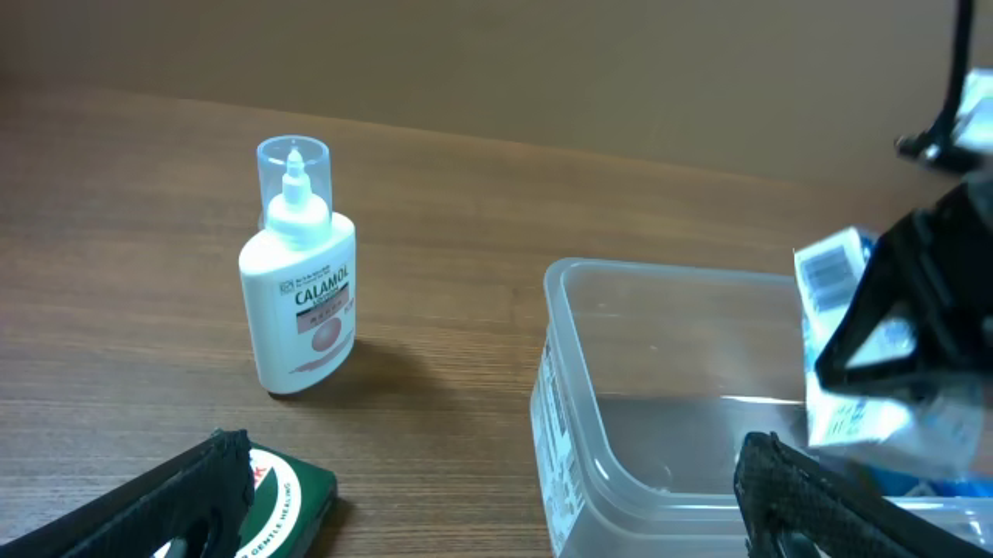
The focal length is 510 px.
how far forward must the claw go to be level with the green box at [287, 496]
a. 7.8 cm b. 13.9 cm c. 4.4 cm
a
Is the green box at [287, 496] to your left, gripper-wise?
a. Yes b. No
a
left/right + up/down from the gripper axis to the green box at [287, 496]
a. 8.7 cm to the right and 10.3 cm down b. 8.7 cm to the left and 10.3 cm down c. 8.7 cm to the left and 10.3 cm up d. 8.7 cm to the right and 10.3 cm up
b
